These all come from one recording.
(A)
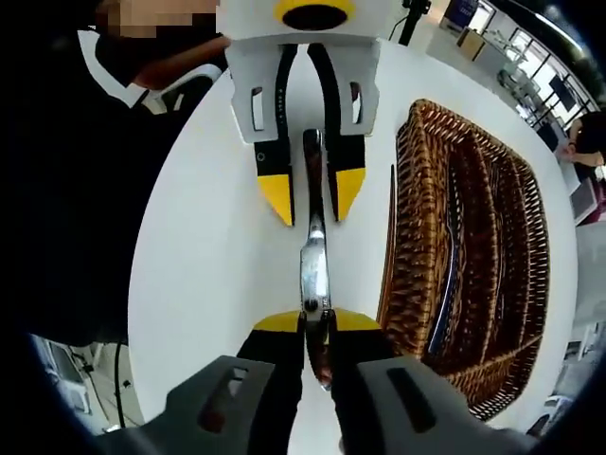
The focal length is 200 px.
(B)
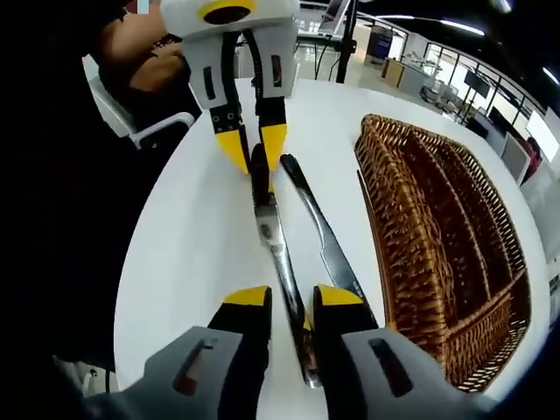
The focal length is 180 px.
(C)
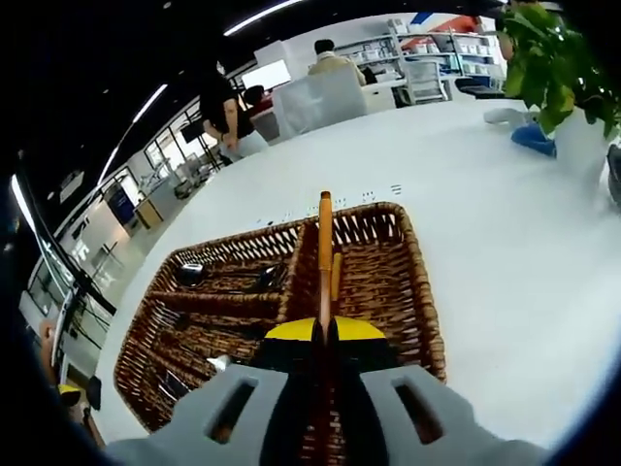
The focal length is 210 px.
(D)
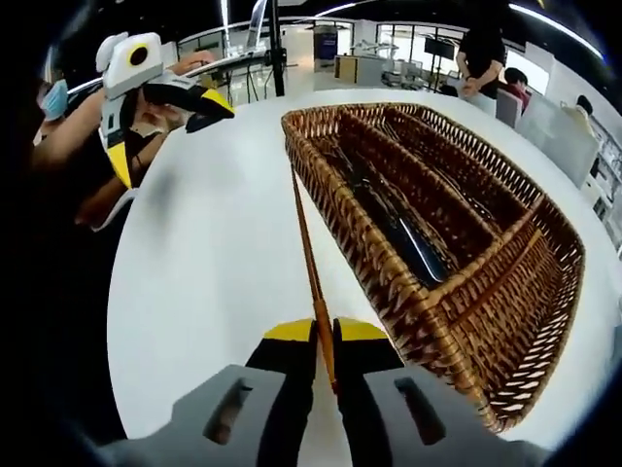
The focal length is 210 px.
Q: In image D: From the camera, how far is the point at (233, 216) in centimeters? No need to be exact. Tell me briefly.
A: The depth of the point at (233, 216) is 19 cm.
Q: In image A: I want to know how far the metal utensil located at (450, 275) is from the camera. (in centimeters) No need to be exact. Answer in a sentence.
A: The metal utensil located at (450, 275) is at a depth of 15 cm.
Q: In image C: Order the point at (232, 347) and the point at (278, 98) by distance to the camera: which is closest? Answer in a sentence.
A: Looking at the point at (232, 347) and the point at (278, 98), the camera sits closer to the point at (232, 347).
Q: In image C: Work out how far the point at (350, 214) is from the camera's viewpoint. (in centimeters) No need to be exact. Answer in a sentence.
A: As far as I can tell, the point at (350, 214) is 19 cm from the camera.
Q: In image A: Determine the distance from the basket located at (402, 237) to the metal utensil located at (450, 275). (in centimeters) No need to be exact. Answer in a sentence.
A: The 3D distance between the basket located at (402, 237) and the metal utensil located at (450, 275) comes to 7 cm.
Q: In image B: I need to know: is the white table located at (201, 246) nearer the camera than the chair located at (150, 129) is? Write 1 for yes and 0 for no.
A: 1
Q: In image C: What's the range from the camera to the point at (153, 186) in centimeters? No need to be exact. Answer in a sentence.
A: Seen from the camera, the point at (153, 186) lies at a depth of 371 cm.
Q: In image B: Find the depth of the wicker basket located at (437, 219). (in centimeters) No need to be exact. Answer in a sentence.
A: The range from the camera to the wicker basket located at (437, 219) is 17 cm.
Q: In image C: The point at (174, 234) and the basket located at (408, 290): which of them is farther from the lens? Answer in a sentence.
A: Of the point at (174, 234) and the basket located at (408, 290), the one with the larger depth is the point at (174, 234).
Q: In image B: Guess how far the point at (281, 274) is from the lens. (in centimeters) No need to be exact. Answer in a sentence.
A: As far as I can tell, the point at (281, 274) is 14 cm from the camera.
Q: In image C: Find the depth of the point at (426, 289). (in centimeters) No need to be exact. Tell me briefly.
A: The depth of the point at (426, 289) is 10 cm.
